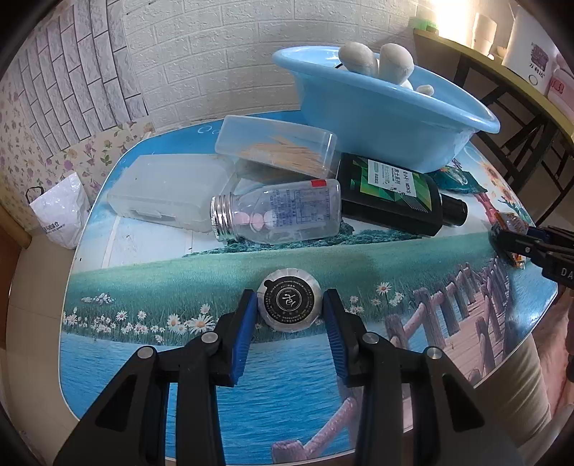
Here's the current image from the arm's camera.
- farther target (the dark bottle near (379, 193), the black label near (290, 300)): the dark bottle
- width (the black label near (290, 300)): 3 centimeters
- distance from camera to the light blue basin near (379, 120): 14 centimeters
